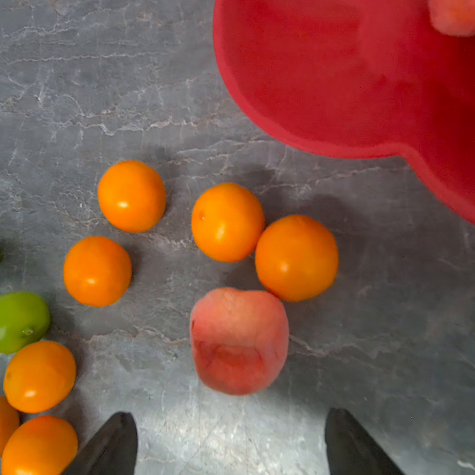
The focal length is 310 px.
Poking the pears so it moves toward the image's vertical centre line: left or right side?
left

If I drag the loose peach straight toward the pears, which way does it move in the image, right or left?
left

